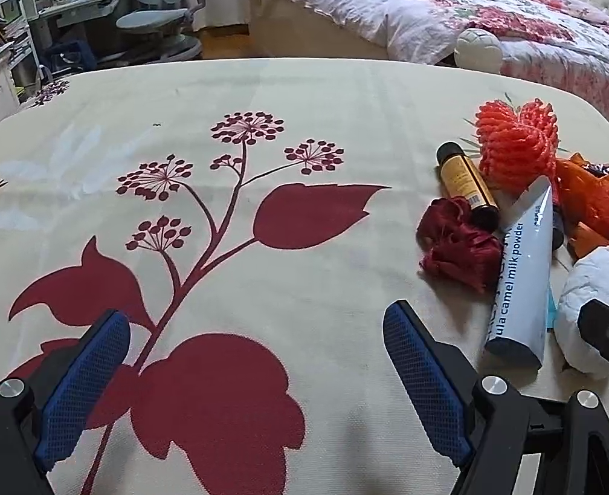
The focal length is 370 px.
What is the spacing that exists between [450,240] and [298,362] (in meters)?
0.10

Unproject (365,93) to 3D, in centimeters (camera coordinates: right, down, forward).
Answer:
(6.0, -14.1, 32.3)

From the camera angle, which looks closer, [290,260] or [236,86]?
[290,260]

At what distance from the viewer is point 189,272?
0.589ft

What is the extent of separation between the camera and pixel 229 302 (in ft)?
0.55

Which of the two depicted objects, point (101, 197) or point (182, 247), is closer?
point (182, 247)

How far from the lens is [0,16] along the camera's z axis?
994mm

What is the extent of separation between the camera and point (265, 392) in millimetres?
140

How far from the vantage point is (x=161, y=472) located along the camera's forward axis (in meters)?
0.11

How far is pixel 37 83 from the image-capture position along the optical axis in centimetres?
120.2

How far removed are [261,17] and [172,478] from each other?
2.10m

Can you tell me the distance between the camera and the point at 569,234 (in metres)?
0.20

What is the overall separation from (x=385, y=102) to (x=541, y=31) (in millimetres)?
746

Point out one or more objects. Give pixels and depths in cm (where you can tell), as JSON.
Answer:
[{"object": "bed", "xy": [462, 12], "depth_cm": 60.7}, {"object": "tube", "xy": [522, 272], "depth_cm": 14.3}, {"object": "wad", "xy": [597, 280]}]

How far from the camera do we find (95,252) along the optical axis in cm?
18.4

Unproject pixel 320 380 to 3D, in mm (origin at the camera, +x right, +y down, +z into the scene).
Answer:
(8, 54, 144)

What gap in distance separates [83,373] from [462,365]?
0.319 feet

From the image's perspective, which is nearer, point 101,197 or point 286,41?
point 101,197
